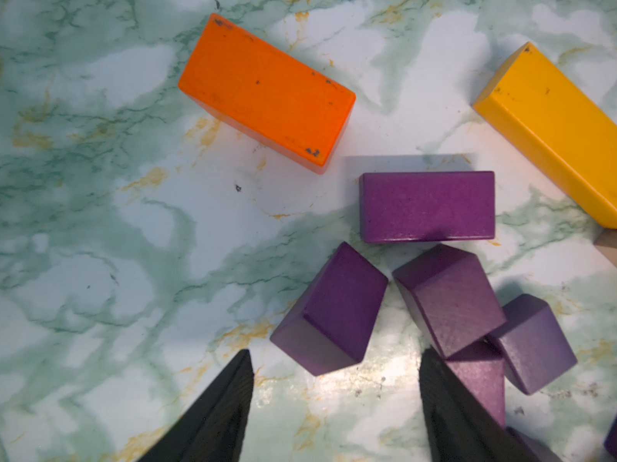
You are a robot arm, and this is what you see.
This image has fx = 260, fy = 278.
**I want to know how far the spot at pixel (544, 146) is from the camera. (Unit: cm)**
It's roughly 10.7 cm from the lens.

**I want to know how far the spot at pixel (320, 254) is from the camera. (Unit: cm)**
It's roughly 12.8 cm from the lens.

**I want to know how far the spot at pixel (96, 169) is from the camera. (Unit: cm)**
It's roughly 12.8 cm from the lens.

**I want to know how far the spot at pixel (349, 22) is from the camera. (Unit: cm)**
It's roughly 11.9 cm from the lens.

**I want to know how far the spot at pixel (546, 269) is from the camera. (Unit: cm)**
It's roughly 12.5 cm from the lens.

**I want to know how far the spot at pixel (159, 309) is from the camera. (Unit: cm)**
It's roughly 13.2 cm from the lens.

